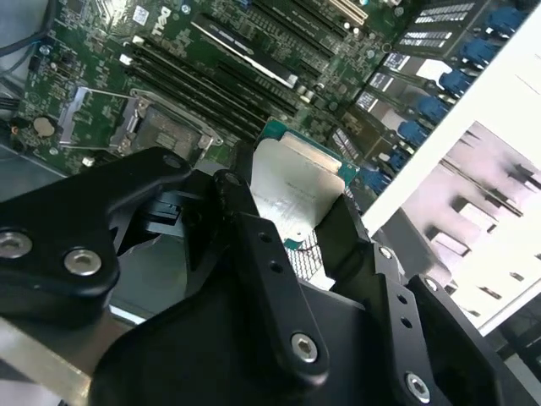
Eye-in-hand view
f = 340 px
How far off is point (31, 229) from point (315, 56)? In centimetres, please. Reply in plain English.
The estimated distance from point (31, 229) to point (315, 56) is 30.6 cm.
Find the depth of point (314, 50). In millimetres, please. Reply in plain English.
Point (314, 50) lies at roughly 315 mm from the camera.
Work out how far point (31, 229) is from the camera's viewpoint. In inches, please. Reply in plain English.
The range from the camera to point (31, 229) is 2.5 in.
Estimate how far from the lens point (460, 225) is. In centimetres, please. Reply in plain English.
Along the camera's viewing axis, point (460, 225) is 41.7 cm out.
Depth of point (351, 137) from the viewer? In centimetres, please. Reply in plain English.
In camera coordinates, point (351, 137) has a depth of 29.2 cm.
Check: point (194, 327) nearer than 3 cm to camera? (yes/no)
no
